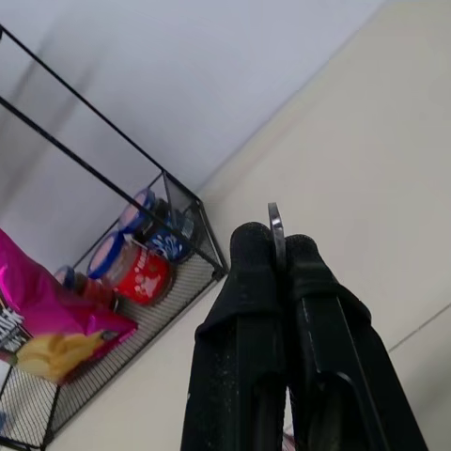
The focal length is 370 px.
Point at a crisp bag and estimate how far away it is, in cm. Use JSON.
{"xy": [6, 307], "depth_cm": 37.2}
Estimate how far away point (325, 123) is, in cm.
41.5
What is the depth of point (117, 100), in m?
0.499
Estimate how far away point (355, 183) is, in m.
0.313
